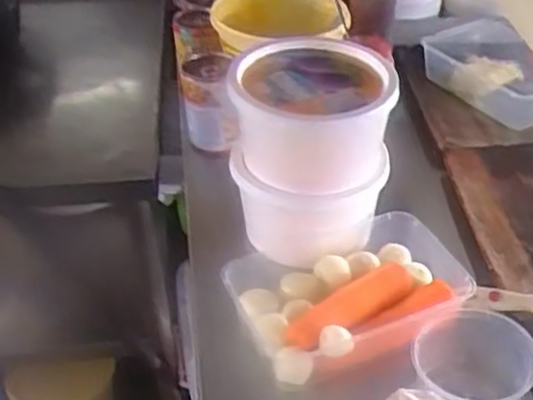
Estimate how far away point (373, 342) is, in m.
0.769
